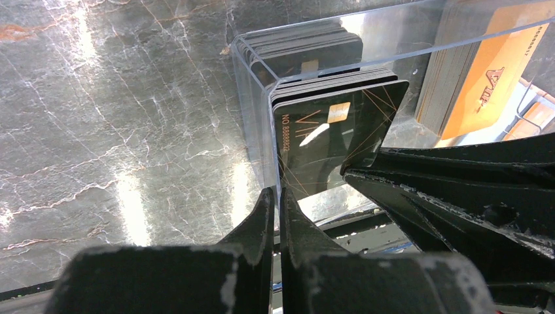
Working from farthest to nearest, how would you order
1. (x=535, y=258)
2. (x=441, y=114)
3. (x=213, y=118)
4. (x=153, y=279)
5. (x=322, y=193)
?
(x=322, y=193), (x=441, y=114), (x=213, y=118), (x=535, y=258), (x=153, y=279)

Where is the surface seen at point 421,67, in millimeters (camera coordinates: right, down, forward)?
(101, -66, 204)

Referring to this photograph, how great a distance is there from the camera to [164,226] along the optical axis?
20.5 centimetres

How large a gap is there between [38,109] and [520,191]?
0.664ft

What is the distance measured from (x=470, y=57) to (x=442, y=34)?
0.022 metres

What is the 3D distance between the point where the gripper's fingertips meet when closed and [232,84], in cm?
6.6

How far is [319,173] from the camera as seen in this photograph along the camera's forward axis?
151mm

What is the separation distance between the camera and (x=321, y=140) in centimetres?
13.1

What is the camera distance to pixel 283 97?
109 millimetres

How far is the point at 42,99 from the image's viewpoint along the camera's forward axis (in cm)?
12.9

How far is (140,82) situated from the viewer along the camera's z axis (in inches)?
5.52

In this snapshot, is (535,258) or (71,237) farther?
(71,237)

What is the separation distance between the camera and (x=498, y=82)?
188 millimetres

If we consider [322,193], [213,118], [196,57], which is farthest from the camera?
[322,193]

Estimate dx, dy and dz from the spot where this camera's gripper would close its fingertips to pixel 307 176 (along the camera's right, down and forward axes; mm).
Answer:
(16, -8, 1)

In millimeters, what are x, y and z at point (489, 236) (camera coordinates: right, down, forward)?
(84, 32, 114)

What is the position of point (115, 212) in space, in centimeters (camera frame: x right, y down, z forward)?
(-10.8, 3.5, 18.2)

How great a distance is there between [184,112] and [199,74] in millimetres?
23

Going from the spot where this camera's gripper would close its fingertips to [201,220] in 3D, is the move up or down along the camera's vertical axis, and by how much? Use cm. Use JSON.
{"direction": "down", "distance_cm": 2.9}

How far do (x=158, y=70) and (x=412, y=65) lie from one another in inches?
6.56

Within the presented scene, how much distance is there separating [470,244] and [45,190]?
21.7 centimetres

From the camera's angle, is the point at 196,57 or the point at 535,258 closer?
the point at 535,258

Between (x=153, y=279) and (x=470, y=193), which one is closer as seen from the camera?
(x=153, y=279)

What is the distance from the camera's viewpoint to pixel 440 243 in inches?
5.53

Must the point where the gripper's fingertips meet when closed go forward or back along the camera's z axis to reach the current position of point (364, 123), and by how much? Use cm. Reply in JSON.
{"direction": "back", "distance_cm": 1.9}

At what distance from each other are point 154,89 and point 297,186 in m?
0.090

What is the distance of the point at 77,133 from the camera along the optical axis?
144mm
